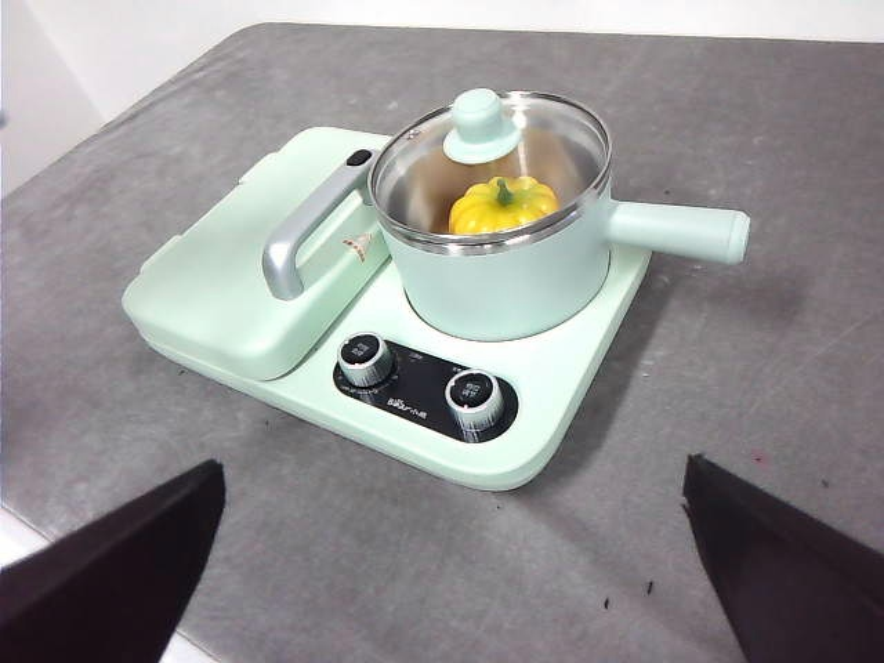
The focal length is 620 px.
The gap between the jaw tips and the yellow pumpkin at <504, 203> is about 33.3 cm.
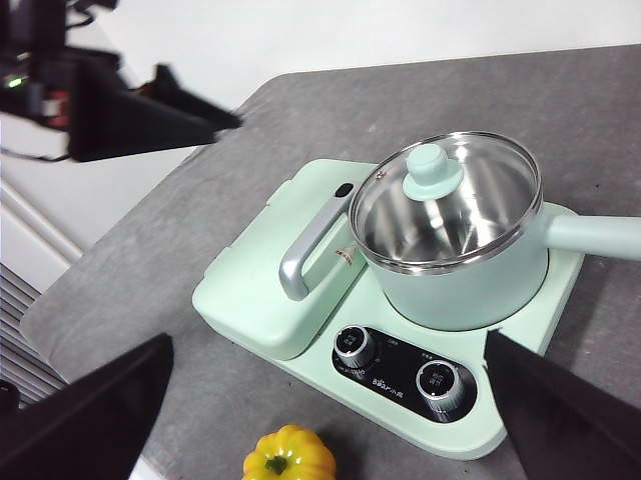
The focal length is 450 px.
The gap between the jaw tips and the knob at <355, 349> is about 27.9 cm.
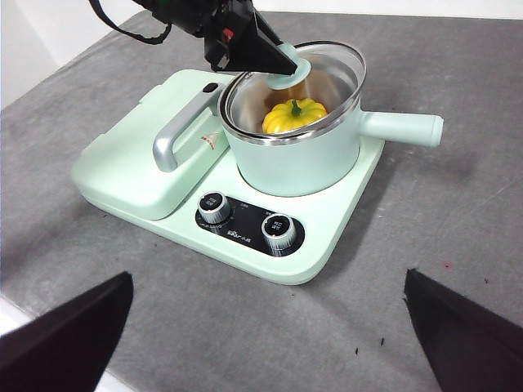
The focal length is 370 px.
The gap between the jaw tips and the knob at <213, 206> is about 29.2 cm.
